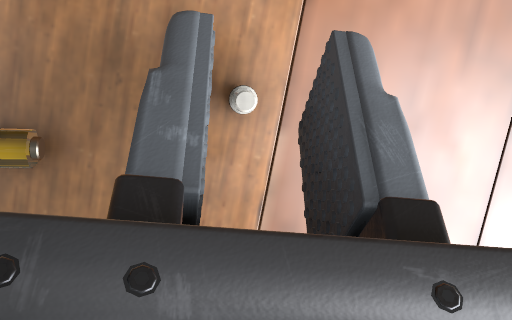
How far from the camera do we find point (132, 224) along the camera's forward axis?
67mm

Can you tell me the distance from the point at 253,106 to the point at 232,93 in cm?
1.1

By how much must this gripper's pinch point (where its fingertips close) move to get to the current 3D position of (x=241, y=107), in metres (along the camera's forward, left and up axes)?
(0.036, 0.007, -0.004)

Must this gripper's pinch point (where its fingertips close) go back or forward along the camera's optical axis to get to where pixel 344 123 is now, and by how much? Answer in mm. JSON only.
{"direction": "back", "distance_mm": 30}

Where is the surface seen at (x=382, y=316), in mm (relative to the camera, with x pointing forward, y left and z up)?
(64, -17, -21)

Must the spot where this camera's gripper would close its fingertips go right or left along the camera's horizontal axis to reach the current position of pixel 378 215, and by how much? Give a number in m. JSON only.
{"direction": "right", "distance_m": 0.021}

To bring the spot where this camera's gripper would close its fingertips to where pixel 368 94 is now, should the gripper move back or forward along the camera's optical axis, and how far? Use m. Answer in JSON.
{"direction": "back", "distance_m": 0.027}

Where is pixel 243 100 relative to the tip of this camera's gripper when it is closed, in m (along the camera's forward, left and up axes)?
(0.036, 0.006, -0.002)

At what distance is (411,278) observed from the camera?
0.069 meters

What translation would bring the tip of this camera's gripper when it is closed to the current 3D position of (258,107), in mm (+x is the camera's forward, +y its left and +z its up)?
(49, 1, -3)

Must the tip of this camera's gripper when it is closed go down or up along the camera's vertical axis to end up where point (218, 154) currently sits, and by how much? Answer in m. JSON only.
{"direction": "down", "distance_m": 0.020}

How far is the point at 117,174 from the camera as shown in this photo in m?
0.177

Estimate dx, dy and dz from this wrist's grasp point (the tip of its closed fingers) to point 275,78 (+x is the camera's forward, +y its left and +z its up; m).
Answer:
(0.048, -0.006, 0.008)

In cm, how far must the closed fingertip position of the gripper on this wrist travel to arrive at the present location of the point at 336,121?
3.2

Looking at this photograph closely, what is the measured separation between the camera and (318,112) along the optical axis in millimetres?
122

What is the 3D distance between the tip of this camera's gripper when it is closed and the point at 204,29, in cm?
2.6

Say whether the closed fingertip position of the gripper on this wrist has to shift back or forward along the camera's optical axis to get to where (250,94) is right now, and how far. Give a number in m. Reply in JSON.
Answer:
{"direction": "forward", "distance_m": 0.036}

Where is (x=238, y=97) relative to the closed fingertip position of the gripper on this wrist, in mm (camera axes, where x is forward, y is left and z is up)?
(36, 8, -1)
